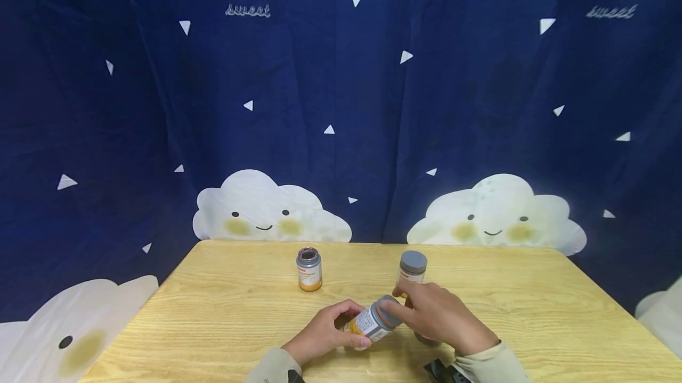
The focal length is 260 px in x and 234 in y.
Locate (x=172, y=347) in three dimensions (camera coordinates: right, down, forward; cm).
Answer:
(-29.4, 31.0, 45.4)

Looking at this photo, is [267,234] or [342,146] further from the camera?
[267,234]

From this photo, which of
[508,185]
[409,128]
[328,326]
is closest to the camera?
[328,326]

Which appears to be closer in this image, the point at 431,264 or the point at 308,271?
the point at 308,271

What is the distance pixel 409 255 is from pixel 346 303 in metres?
0.163

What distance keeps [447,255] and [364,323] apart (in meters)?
0.355

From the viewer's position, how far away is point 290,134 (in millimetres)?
565

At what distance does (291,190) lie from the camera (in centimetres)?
63.8

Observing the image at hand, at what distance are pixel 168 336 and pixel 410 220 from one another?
0.577 m

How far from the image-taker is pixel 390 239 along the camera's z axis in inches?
27.17

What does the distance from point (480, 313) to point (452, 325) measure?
0.280 metres

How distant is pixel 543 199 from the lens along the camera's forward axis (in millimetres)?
612

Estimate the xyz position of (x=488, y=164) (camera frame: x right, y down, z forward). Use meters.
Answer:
(0.339, -0.068, 0.574)

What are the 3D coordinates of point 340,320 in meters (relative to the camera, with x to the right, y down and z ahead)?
(0.005, 0.275, 0.488)

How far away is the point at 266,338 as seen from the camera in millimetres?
470

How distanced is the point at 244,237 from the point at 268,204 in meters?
0.146

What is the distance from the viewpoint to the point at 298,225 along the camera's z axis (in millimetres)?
691

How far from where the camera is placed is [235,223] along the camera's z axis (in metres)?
0.688

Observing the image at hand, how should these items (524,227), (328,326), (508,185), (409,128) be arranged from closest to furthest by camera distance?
(328,326) < (409,128) < (508,185) < (524,227)

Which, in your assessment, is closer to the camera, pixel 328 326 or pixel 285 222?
pixel 328 326

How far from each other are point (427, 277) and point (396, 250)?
110 millimetres

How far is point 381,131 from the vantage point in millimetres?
537

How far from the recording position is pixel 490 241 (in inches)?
27.14
